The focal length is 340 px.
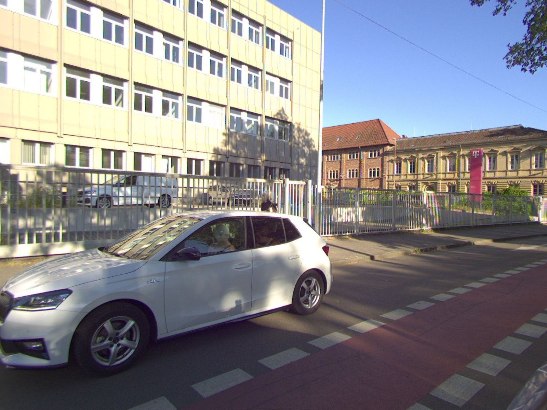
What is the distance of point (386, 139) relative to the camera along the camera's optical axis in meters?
61.1

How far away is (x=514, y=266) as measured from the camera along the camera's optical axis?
8.16m

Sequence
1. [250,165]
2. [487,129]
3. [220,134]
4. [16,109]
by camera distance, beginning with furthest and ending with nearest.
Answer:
[487,129], [250,165], [220,134], [16,109]

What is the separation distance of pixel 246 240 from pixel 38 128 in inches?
939

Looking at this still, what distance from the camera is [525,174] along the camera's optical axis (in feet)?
153

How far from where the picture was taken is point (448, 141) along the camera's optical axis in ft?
178

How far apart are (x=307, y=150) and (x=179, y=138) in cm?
1732

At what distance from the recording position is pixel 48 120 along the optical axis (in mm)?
22407

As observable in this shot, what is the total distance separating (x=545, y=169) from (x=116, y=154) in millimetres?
52641

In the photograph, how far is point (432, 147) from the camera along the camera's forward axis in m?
55.3

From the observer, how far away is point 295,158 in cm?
3982

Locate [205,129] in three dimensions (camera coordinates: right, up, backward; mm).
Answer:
(-6224, 6697, -31227)

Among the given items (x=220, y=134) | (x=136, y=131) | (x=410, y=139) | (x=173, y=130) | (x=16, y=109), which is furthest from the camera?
(x=410, y=139)

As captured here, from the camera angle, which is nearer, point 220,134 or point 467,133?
point 220,134

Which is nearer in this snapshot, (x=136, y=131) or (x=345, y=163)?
(x=136, y=131)

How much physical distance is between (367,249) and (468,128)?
2197 inches

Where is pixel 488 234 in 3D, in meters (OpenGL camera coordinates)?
(10.10, -1.33, -15.94)

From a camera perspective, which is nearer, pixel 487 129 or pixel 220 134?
pixel 220 134

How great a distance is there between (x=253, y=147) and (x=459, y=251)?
2686 centimetres

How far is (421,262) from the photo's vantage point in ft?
28.8

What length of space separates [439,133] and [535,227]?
140ft

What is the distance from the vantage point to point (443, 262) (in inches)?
347

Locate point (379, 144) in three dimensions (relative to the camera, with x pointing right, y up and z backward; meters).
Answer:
(19.46, 10.77, -62.22)
